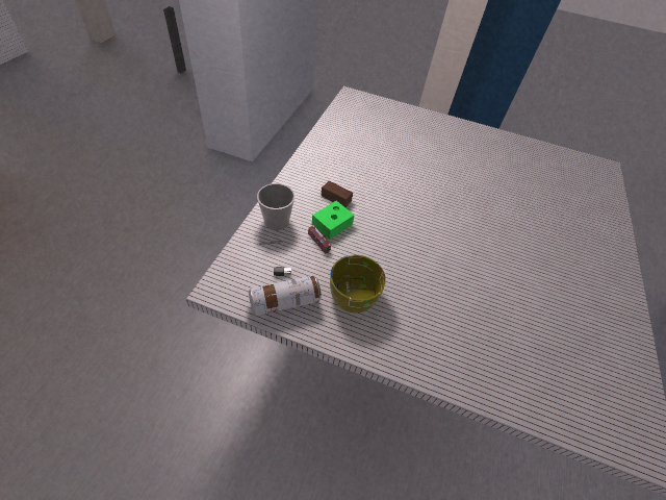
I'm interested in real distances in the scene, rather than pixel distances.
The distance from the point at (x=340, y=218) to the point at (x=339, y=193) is 8.5 centimetres.
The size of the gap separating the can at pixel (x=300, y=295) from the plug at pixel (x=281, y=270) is 3.6 centimetres.
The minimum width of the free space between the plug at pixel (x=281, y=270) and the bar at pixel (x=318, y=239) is 8.8 centimetres.
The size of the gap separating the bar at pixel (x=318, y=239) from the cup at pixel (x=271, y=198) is 4.9 centimetres.
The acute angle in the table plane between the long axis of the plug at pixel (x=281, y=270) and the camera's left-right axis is 2°.
